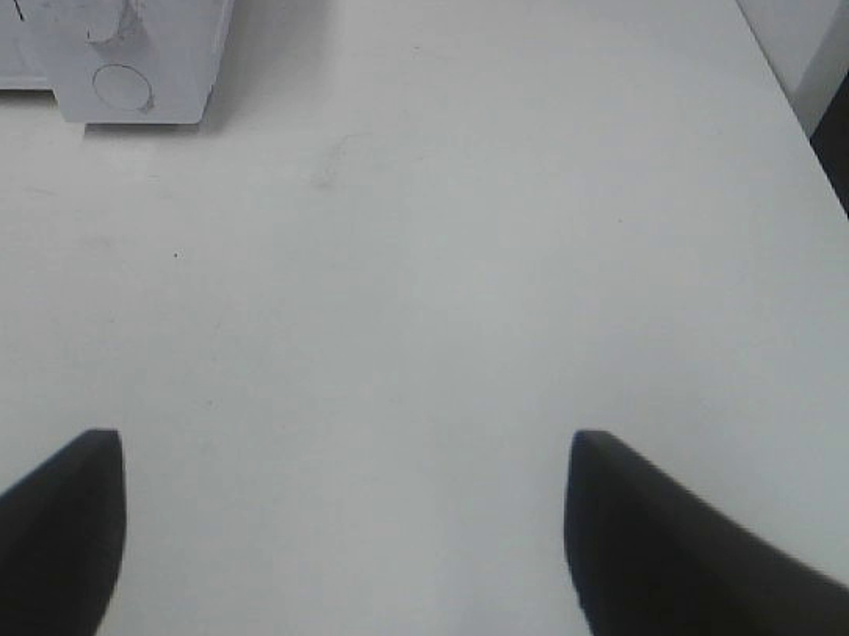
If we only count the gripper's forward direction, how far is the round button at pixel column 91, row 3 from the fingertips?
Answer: 36.0 cm
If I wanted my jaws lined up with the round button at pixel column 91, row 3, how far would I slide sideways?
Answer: left: 13.4 cm
